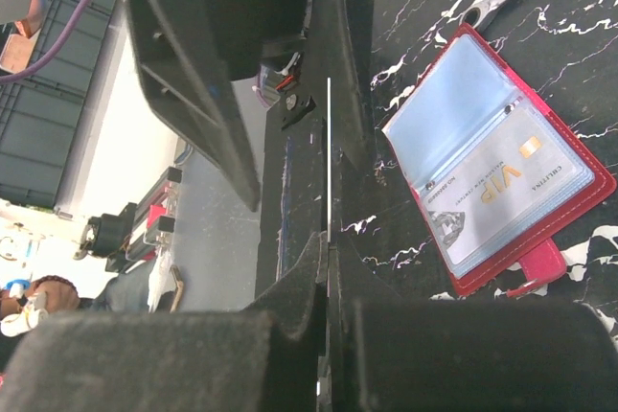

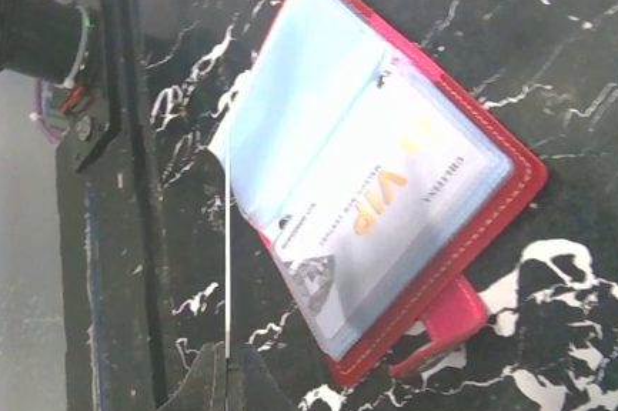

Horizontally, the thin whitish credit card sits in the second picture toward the right.
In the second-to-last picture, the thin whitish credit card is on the right.
